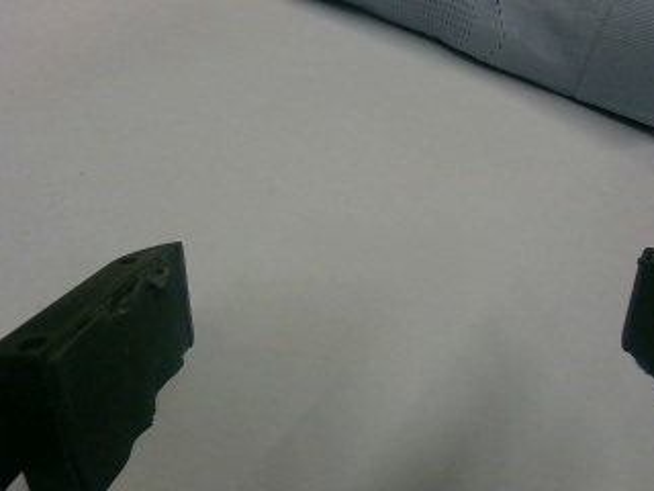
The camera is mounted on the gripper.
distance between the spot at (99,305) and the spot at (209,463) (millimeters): 77
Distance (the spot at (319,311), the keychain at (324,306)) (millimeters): Not in this picture
